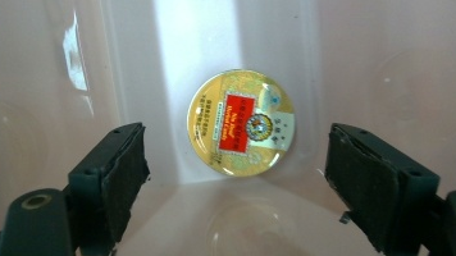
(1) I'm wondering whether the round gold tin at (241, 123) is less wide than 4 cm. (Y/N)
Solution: N.
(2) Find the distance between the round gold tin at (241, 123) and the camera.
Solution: 17.8 cm.
